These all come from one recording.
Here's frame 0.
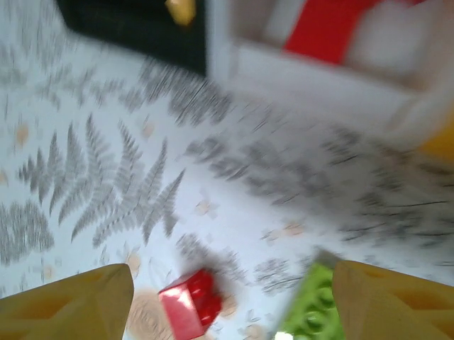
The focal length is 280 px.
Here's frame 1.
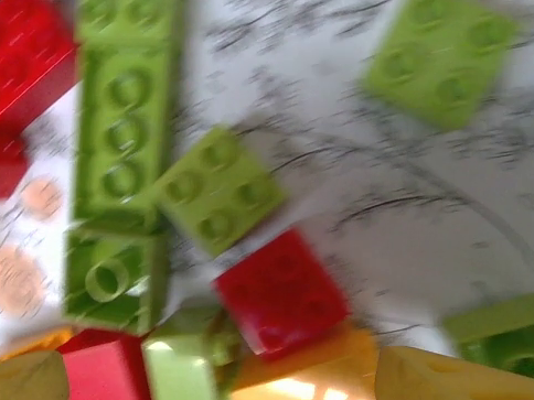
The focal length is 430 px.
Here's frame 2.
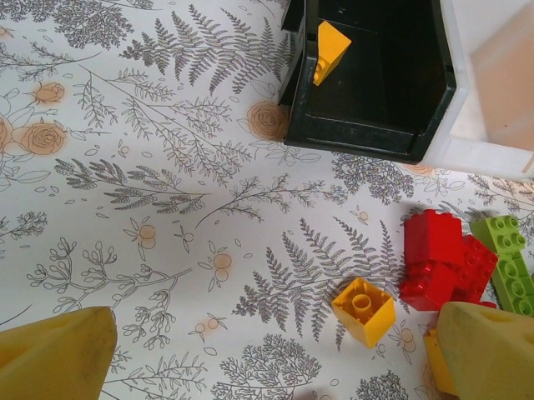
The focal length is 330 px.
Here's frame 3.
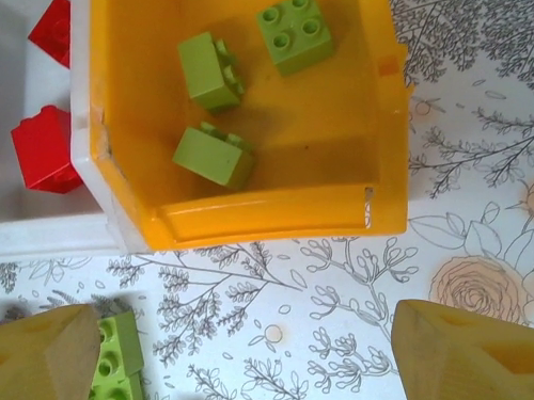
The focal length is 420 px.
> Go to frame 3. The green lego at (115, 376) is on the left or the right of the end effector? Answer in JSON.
{"result": "left"}
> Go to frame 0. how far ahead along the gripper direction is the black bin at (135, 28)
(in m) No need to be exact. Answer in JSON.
{"result_m": 0.13}
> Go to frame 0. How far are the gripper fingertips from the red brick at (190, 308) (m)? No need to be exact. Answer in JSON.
{"result_m": 0.08}
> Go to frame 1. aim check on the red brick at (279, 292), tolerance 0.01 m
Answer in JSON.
{"result": false}
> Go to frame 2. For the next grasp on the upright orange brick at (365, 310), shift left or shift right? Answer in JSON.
{"result": "right"}
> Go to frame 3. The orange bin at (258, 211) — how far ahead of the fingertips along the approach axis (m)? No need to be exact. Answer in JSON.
{"result_m": 0.09}
